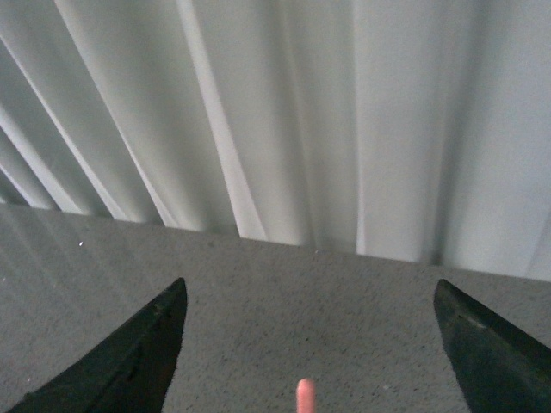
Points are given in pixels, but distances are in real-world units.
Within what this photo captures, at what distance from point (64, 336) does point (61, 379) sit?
490 mm

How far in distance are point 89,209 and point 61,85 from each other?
28.3 cm

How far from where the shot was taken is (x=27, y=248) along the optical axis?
641mm

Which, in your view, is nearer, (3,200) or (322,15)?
(322,15)

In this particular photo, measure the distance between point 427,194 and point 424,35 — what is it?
188mm

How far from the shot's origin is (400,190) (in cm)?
39.3

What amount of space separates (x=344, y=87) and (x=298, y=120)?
104 mm

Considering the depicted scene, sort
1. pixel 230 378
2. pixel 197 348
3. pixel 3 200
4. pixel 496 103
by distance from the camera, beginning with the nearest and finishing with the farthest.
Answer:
pixel 496 103
pixel 230 378
pixel 197 348
pixel 3 200

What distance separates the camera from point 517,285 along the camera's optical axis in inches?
15.58

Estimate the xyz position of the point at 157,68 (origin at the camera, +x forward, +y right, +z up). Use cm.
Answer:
(42.5, -14.7, 17.8)

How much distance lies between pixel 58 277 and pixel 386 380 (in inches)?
20.52

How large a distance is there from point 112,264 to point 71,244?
0.416 feet

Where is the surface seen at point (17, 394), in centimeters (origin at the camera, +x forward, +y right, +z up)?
(40.4, -30.7, -21.8)

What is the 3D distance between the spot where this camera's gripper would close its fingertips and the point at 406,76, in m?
0.276

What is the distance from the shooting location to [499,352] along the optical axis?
7.3cm

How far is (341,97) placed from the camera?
14.59 inches

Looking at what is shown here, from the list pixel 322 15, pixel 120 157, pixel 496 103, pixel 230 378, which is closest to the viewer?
pixel 496 103

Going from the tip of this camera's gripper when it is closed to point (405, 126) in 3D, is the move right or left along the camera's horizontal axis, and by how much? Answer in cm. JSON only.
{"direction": "right", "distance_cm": 12.2}

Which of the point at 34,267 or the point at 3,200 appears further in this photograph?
the point at 3,200

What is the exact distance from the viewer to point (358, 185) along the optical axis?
1.335 ft

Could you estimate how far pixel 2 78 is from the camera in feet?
1.704

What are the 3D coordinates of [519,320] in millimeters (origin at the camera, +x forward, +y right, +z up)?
(363, 260, -117)

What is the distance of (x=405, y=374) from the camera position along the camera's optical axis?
1.118ft

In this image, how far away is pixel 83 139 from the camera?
54.0 cm

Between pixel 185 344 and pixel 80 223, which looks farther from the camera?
pixel 80 223

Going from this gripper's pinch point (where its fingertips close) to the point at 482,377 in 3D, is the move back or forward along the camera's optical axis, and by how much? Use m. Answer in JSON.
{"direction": "back", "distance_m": 0.022}

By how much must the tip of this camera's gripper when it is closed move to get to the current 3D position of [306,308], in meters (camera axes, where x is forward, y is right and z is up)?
(0.325, 0.029, -0.099)
